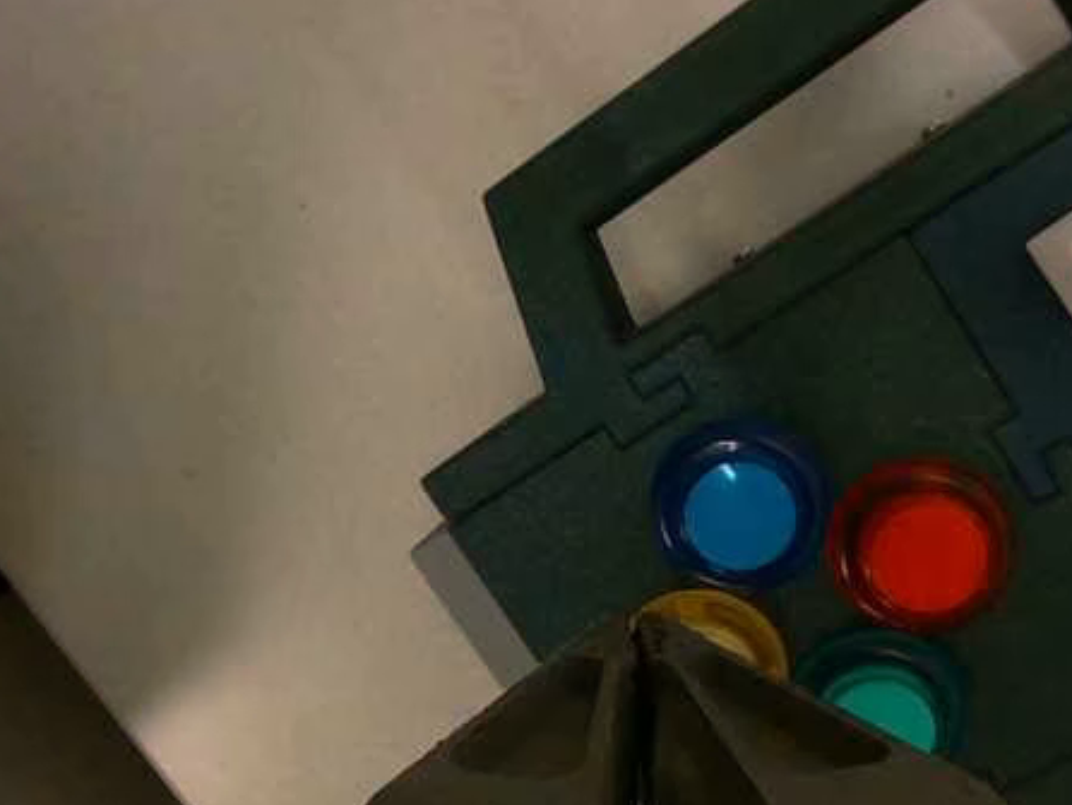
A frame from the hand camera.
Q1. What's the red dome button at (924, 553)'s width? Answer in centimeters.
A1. Roughly 3.1 centimetres.

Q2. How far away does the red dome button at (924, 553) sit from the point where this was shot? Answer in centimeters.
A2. About 17.7 centimetres.

